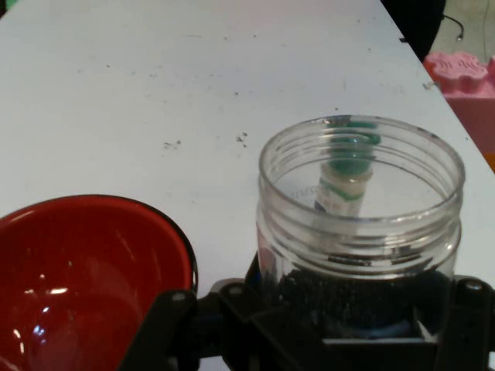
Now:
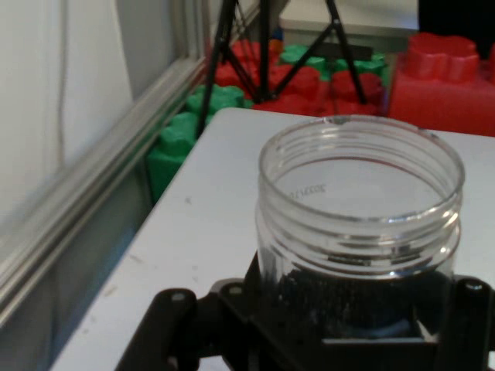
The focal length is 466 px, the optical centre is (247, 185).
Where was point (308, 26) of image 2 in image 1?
out of view
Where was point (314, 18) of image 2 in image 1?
out of view
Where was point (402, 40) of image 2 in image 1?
out of view
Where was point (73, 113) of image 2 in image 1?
out of view
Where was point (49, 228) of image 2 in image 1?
out of view
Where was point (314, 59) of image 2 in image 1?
out of view
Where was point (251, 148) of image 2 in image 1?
[56, 28]
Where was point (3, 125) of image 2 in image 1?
out of view
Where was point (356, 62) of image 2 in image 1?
out of view
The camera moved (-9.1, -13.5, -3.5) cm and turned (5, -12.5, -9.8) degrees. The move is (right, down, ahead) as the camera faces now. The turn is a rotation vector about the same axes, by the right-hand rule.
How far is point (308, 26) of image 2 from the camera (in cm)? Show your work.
In image 1: out of view, so can't triangulate
Depth ≈ 130.9 cm
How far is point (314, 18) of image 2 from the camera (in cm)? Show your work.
In image 1: out of view, so can't triangulate
Depth ≈ 132.3 cm
